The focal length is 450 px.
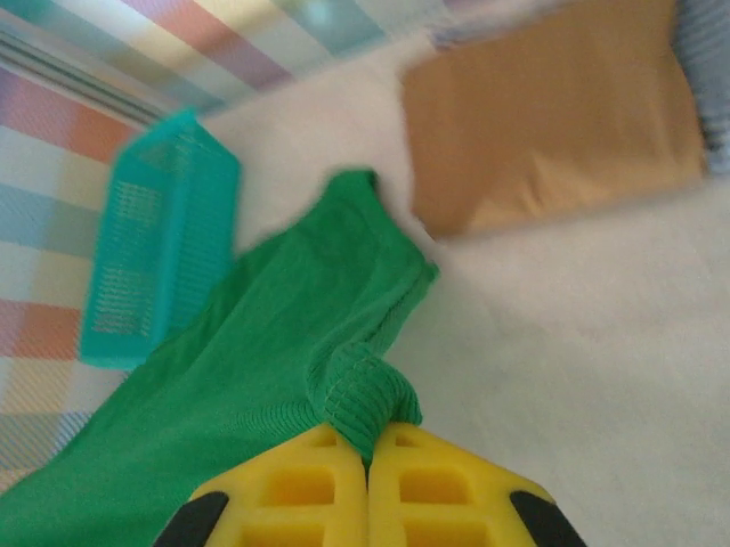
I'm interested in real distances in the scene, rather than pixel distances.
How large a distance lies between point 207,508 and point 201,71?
76.1 cm

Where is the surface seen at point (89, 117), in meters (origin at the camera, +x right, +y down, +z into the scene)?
(-0.475, -0.276, 0.780)

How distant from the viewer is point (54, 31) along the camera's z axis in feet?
2.125

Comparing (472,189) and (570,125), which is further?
(472,189)

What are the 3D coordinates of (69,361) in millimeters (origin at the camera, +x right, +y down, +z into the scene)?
(-494, 148, 755)

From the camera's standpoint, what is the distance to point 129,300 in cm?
72.9

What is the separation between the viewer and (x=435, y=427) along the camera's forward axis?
15.45 inches

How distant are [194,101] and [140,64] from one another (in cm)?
11.0

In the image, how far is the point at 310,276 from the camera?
18.19 inches

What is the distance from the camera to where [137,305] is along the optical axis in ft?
2.421

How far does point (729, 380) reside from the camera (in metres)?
0.274

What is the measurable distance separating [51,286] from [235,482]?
831 mm

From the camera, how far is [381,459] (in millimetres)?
71

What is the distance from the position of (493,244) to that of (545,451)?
0.563ft

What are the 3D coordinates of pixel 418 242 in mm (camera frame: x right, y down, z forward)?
(58, -33, 446)

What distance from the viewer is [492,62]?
1.200 feet

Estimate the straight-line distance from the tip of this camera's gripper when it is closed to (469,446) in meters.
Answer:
0.310

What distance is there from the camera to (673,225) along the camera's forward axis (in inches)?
12.19

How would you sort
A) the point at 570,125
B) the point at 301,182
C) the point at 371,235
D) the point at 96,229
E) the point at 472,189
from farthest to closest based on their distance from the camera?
1. the point at 96,229
2. the point at 301,182
3. the point at 371,235
4. the point at 472,189
5. the point at 570,125

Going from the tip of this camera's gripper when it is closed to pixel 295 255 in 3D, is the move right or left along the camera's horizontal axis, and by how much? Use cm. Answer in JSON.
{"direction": "left", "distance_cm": 7.1}

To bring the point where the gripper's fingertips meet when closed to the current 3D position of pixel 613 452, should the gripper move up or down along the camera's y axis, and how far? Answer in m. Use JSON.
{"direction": "down", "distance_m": 0.087}

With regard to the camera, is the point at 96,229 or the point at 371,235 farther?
the point at 96,229

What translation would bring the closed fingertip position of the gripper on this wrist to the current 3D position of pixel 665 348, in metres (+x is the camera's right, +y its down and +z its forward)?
(0.204, 0.014, 0.205)

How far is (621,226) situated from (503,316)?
111mm

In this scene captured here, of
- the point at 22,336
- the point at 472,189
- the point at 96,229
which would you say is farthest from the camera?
the point at 96,229

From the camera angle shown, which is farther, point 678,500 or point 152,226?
point 152,226

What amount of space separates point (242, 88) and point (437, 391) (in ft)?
1.930
